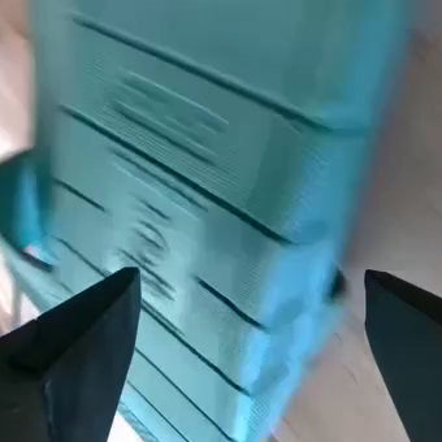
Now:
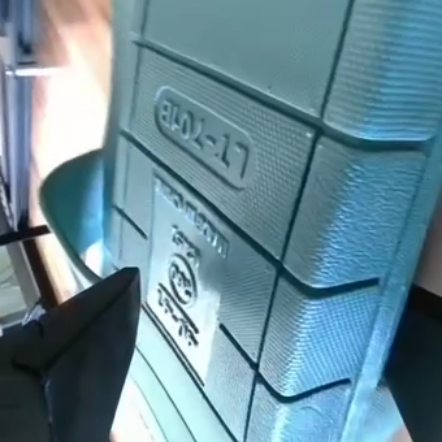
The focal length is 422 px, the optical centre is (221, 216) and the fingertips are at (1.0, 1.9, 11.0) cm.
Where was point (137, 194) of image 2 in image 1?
[89, 170]
